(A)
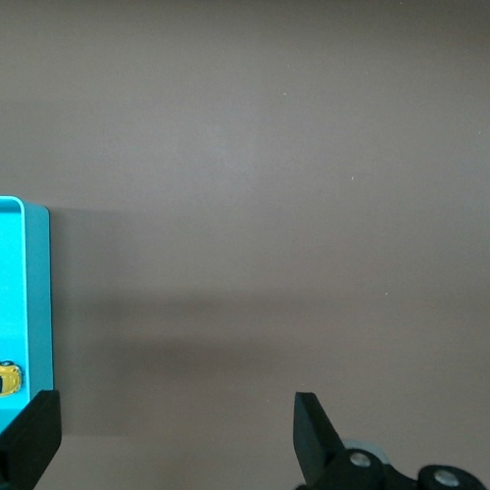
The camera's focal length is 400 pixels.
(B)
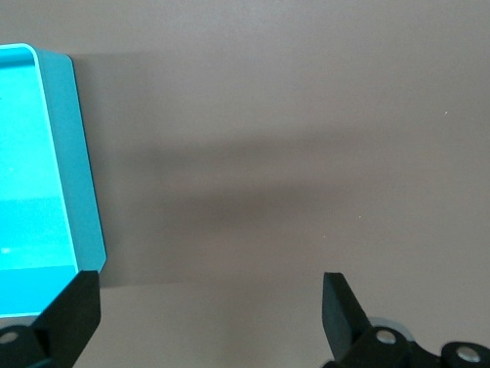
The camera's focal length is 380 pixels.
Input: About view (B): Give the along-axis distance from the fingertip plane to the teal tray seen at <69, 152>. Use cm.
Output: roughly 29.7 centimeters
